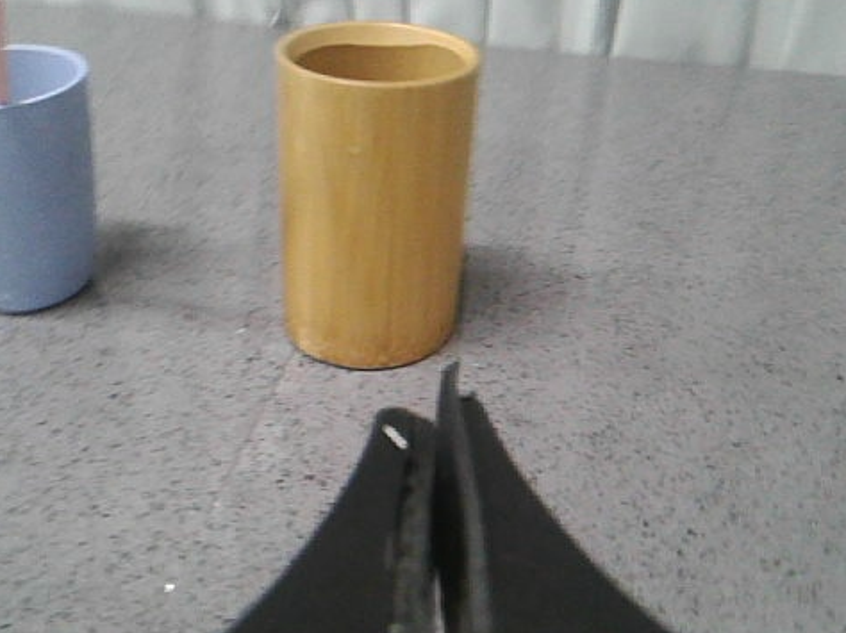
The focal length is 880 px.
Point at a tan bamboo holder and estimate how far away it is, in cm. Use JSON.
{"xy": [375, 95], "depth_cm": 31.7}
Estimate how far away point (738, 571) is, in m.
0.293
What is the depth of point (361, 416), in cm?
35.2
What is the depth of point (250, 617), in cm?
7.0
